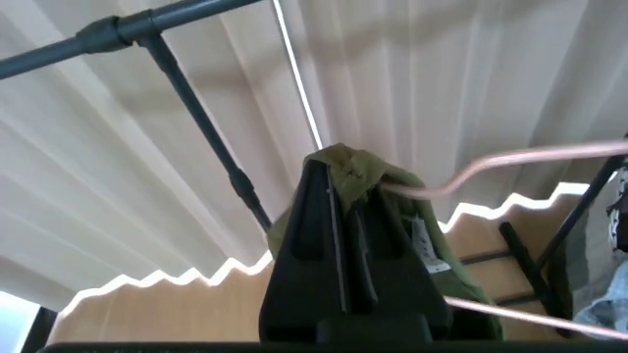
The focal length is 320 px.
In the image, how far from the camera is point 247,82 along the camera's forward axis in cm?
74.9

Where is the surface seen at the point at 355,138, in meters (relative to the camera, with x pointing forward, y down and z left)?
(0.914, -0.105, -0.131)

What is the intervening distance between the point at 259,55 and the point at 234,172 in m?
0.29

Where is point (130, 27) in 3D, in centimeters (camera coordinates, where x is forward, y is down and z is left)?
(33.7, -15.6, 18.8)

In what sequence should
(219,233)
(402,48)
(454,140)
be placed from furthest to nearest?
1. (219,233)
2. (454,140)
3. (402,48)

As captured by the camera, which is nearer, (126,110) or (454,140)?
(126,110)

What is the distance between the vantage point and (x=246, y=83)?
751mm

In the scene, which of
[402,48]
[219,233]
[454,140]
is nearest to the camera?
[402,48]

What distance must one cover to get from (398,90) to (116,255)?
1.19 metres

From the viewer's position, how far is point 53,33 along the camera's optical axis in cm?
58.2

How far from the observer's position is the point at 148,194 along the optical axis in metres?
0.98

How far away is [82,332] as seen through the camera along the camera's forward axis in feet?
4.62

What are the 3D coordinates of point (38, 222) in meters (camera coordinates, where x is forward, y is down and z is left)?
(1.038, 0.152, 0.881)

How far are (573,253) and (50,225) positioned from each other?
1.59 metres

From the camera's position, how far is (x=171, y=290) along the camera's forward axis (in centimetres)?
143.1

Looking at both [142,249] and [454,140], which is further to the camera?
[142,249]

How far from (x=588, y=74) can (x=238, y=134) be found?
0.89 m

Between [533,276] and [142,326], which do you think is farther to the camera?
[142,326]

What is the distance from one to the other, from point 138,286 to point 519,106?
64.87 inches

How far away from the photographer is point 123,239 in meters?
1.16

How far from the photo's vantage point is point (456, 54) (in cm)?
72.1

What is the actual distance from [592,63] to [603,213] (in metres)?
0.37

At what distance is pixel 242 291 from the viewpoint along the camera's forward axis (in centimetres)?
134.6
